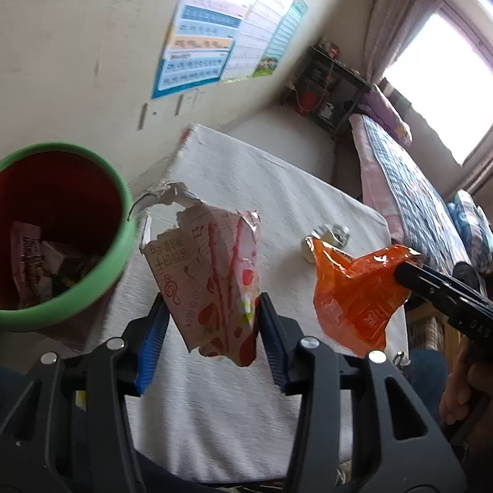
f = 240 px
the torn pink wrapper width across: 4.8 cm
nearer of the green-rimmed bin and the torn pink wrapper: The torn pink wrapper
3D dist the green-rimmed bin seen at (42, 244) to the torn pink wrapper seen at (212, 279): 34.3 cm
